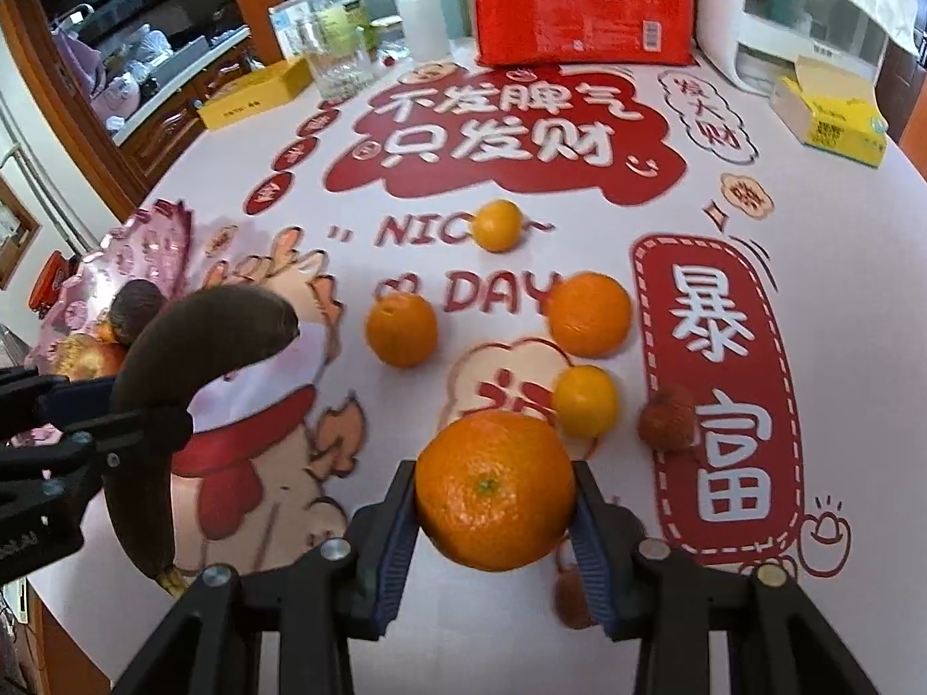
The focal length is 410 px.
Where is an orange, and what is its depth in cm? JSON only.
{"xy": [497, 490], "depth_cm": 9.4}
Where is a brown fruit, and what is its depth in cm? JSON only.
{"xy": [667, 418], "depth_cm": 17.2}
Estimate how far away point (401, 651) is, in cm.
15.6
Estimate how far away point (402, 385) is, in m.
0.22
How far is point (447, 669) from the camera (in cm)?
15.1
